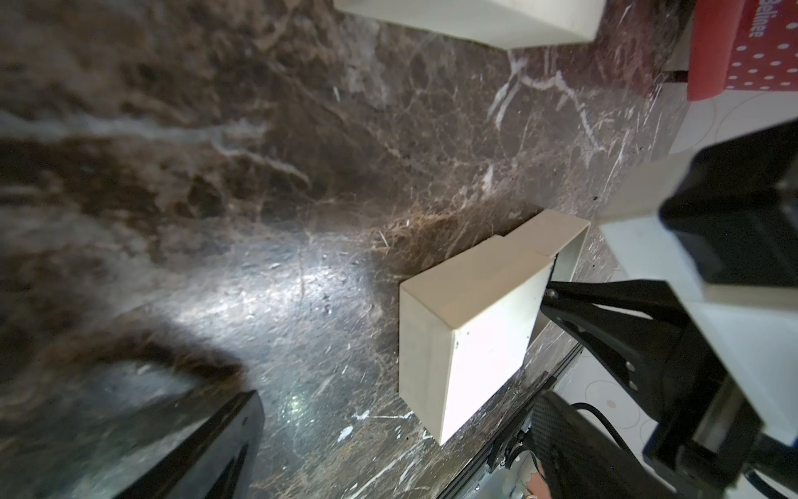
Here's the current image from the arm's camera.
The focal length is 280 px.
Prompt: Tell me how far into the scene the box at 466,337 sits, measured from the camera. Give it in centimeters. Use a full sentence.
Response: The distance from the camera to the box at 466,337 is 11.7 cm.

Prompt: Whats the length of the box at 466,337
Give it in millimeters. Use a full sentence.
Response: The span of the box at 466,337 along its longest direction is 160 mm.

